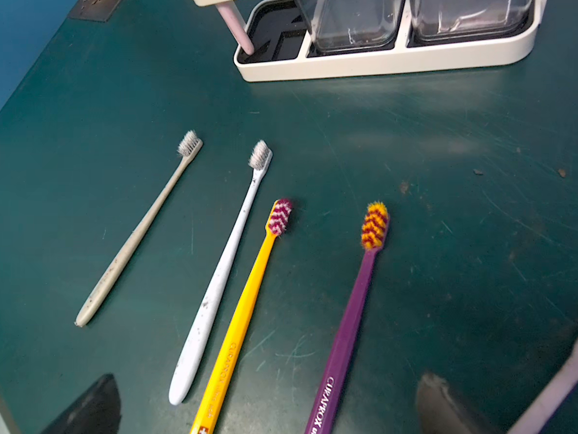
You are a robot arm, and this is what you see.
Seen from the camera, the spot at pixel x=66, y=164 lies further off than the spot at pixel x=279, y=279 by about 0.15 metres.
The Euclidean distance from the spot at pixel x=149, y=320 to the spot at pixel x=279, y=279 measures 0.11 metres.
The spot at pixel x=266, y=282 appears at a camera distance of 0.23 metres.
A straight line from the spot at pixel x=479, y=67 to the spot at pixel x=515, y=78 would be 0.02 metres long.
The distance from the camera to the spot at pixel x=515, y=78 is 0.22 metres.
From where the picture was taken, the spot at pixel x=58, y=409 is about 0.25 metres away.
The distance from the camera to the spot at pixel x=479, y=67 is 0.24 metres.
